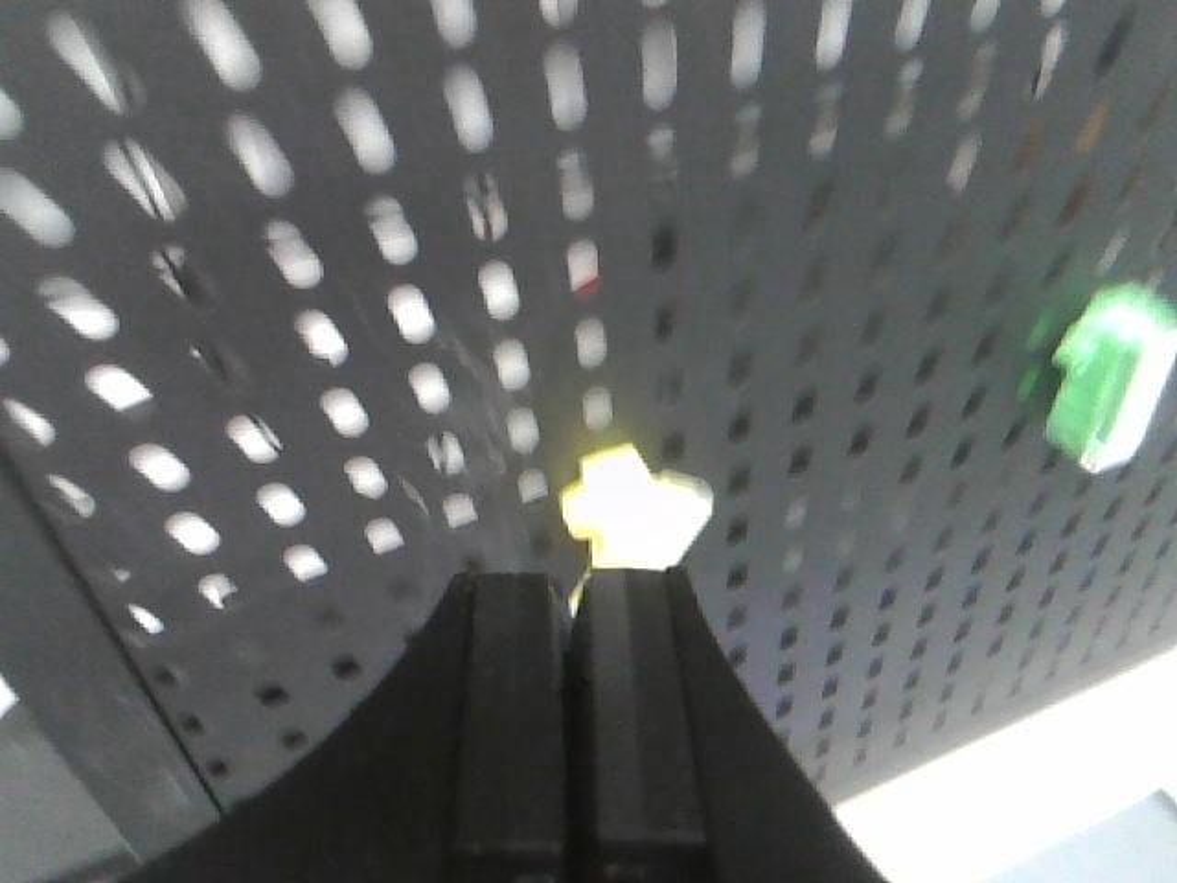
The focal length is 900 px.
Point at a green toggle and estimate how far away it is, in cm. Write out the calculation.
Pixel: (1111, 379)
Edges: (1070, 453), (1151, 290)
Size in pixels = sqrt((1151 - 1070)^2 + (453 - 290)^2) = 182 px
Real size ≈ 4.6 cm
Distance = focal length * real size / size in pixels = 900 * 4.6 / 182 = 22.7 cm
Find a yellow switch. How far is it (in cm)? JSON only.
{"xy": [631, 506], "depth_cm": 19.1}
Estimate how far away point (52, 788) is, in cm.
22.7
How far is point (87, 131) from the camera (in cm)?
13.0
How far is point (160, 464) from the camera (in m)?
0.16
